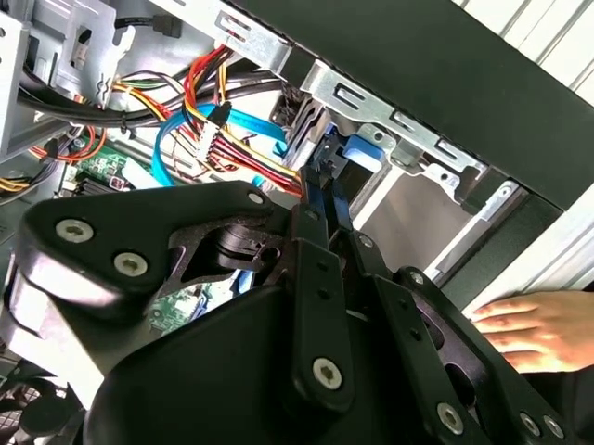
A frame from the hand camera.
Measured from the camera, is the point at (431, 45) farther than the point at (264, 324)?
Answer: Yes
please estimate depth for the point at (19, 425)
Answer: About 31.0 cm
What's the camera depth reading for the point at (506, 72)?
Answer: About 12.7 cm
